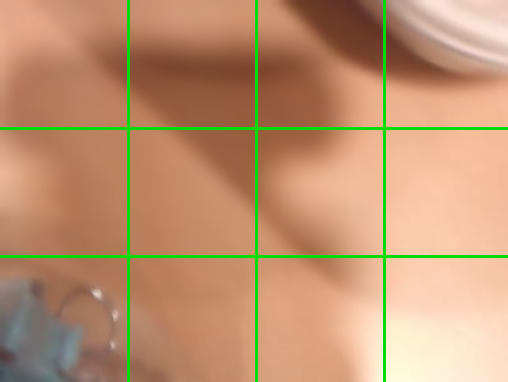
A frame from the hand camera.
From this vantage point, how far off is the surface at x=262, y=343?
139 mm.
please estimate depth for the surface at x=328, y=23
151 mm.
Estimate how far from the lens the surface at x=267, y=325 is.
139 mm.
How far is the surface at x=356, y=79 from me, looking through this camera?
148 mm.
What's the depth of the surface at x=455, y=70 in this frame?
145 mm.
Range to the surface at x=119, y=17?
157 mm.
